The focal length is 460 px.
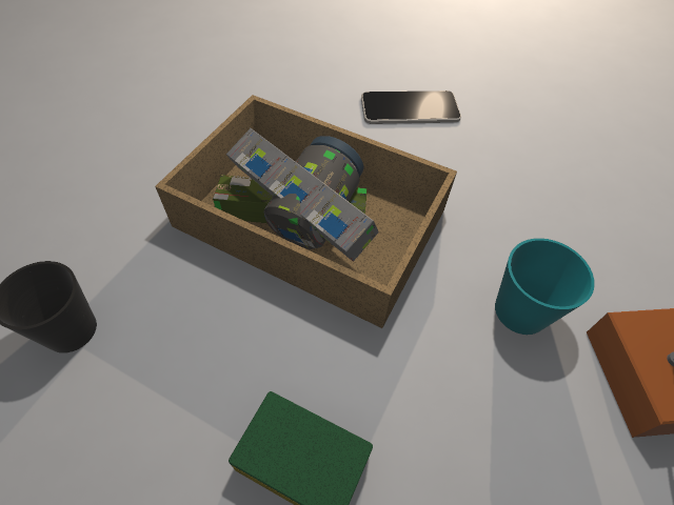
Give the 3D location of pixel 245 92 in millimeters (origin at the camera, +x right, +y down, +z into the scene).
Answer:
(-151, -266, 760)

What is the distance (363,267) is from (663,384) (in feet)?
1.06

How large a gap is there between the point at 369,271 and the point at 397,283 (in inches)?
3.68

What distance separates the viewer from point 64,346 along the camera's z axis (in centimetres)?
47.4

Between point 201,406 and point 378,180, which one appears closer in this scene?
point 201,406

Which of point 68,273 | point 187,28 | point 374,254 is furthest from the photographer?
point 187,28

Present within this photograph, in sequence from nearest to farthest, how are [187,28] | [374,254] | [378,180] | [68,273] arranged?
[68,273] < [374,254] < [378,180] < [187,28]

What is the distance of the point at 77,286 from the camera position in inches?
17.68

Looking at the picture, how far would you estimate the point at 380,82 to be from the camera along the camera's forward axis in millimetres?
787

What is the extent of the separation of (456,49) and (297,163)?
50.6 cm

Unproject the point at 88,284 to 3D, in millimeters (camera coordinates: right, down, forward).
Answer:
(-292, 38, 539)

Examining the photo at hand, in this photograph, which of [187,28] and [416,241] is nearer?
[416,241]

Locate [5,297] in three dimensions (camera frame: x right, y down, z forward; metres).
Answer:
(-0.324, 0.044, 0.448)

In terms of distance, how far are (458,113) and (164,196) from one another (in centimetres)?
46.9

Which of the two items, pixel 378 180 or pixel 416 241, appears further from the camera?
pixel 378 180

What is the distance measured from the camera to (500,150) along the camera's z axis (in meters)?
0.70

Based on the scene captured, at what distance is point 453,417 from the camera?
18.24 inches

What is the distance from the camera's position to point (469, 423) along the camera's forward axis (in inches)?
18.11

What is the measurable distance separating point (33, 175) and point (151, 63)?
0.29 meters

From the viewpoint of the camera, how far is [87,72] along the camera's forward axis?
778 mm

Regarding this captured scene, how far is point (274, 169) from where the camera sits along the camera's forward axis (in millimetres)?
528

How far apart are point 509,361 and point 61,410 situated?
46.5 centimetres

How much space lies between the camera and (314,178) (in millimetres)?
511
